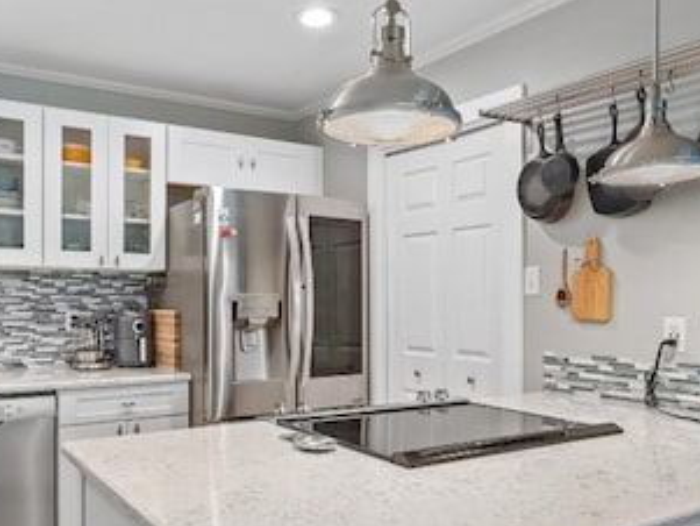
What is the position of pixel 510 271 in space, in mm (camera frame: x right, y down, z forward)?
(637, 42, 2813)

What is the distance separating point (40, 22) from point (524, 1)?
1.96 m

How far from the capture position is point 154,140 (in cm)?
342

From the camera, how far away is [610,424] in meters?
1.81

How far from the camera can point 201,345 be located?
3066mm

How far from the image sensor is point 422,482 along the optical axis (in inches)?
49.8

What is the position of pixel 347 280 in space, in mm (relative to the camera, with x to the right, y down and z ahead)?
(-28, 101, 3541)

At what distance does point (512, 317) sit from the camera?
279 centimetres

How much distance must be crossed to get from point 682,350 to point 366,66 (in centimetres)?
192

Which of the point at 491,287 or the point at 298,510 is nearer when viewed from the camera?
the point at 298,510

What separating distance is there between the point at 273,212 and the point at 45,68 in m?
1.36

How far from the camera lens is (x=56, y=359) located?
10.9ft

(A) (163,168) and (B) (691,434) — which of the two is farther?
(A) (163,168)

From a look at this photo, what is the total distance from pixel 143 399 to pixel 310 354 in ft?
2.77

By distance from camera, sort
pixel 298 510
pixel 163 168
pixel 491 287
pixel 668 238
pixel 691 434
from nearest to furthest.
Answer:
pixel 298 510 < pixel 691 434 < pixel 668 238 < pixel 491 287 < pixel 163 168

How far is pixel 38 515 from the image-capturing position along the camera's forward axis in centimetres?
269

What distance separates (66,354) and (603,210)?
2603mm

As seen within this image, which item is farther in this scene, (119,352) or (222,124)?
(222,124)

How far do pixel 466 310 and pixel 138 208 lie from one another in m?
1.72

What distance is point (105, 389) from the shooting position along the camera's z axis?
2891 millimetres

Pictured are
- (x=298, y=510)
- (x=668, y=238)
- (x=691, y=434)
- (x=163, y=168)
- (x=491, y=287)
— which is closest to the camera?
(x=298, y=510)

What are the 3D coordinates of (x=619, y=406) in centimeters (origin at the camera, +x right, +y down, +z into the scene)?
(87, 47, 227)

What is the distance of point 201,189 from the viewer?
3171 millimetres
